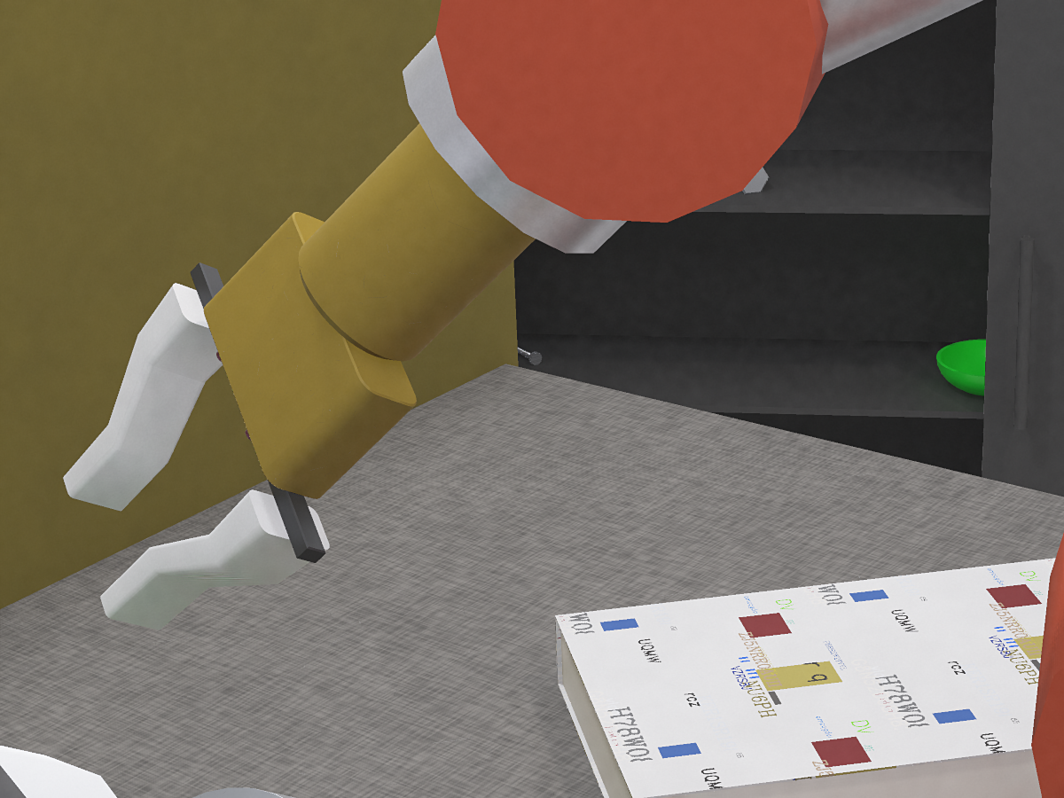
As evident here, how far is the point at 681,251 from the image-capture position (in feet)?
7.313

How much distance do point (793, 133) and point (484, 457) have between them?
0.907 metres

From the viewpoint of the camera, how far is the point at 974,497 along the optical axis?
4.162 ft

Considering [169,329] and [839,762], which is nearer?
[169,329]

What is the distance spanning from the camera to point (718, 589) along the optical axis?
1180 millimetres

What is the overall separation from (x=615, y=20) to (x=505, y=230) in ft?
0.302

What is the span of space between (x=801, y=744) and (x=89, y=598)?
39.6cm

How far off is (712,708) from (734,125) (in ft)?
1.268

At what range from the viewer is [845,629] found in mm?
1060

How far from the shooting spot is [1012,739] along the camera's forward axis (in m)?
0.967

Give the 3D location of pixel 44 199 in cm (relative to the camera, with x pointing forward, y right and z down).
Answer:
(116.1, -23.0, -9.4)

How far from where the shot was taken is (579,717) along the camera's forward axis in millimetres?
1058

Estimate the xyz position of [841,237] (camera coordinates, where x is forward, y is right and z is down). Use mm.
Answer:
(2200, 276, -145)

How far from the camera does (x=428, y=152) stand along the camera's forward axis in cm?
73.4

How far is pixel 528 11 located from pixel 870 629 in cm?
46.2

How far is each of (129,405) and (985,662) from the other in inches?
15.68

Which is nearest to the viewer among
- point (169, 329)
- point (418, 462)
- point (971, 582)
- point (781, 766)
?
point (169, 329)

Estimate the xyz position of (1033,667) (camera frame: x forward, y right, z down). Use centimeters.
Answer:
(102.2, 20.8, 11.2)

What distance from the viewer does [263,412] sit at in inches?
30.50

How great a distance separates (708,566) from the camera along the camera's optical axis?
1.205 meters

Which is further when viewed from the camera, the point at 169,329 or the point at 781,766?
the point at 781,766

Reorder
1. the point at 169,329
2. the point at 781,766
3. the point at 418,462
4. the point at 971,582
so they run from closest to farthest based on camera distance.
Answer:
the point at 169,329
the point at 781,766
the point at 971,582
the point at 418,462
